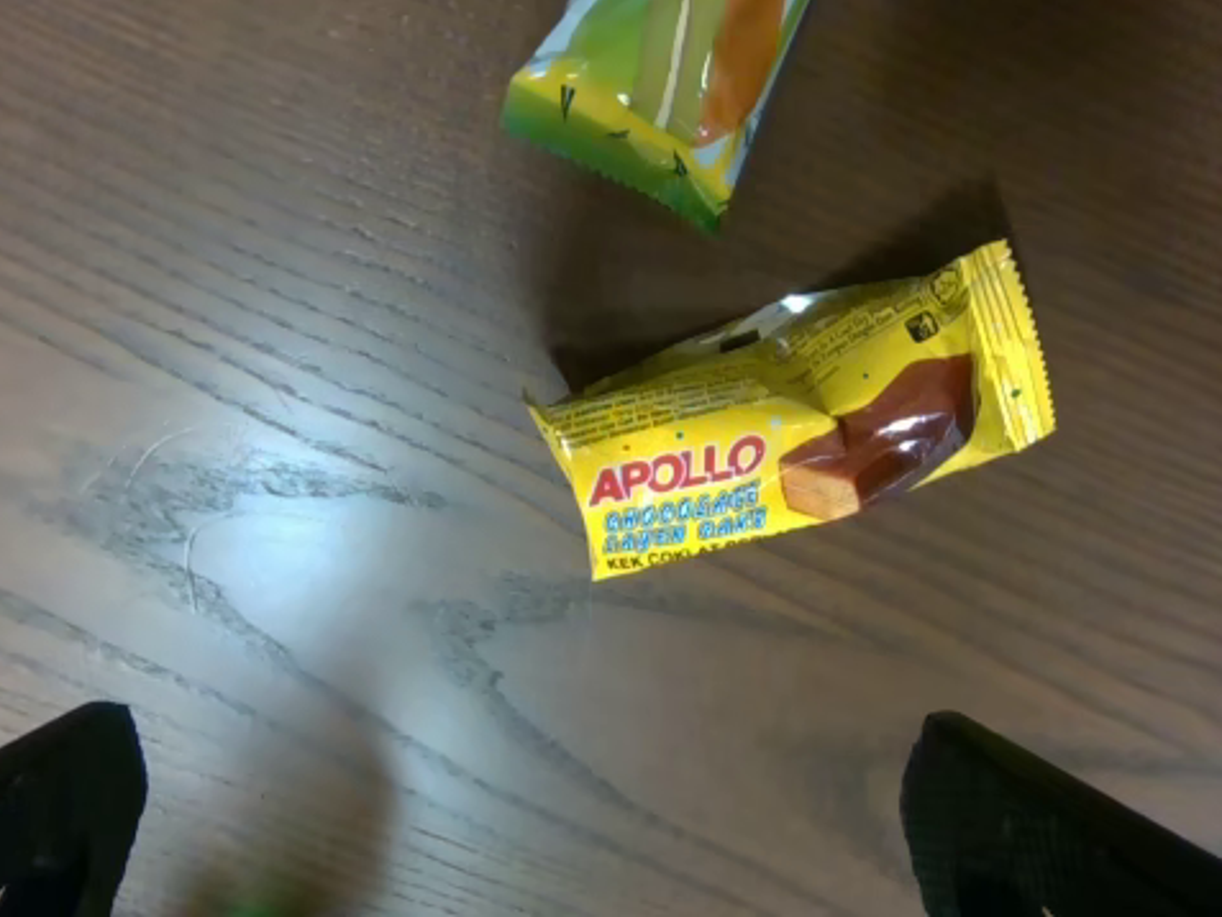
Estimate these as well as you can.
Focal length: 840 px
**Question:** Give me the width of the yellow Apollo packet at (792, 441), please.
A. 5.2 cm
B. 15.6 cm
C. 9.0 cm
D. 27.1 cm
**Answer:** A.

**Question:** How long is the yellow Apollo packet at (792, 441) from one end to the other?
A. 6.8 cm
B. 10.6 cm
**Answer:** B.

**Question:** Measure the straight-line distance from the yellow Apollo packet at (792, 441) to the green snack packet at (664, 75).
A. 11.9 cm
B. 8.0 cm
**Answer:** B.

